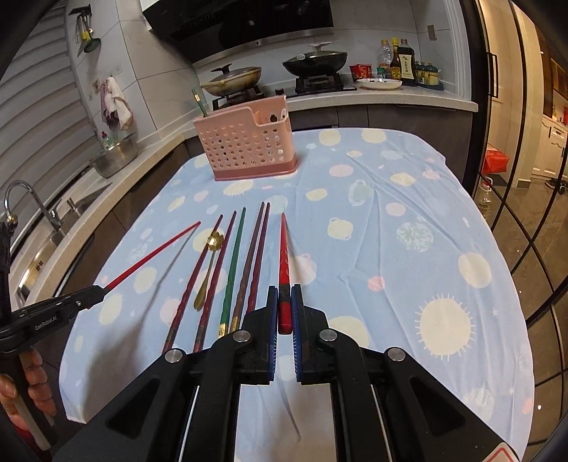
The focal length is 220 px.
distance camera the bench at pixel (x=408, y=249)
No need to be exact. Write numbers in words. Two hundred twenty-nine millimetres.
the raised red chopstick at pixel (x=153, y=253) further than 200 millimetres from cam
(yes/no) Yes.
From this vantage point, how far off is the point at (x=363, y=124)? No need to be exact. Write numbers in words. Seven hundred forty-one millimetres.
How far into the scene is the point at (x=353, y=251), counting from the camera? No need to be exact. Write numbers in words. Two hundred forty-seven millimetres.
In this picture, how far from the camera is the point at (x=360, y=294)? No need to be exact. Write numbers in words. Two hundred seven millimetres.
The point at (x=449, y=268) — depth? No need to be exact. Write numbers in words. One hundred ninety-six millimetres.
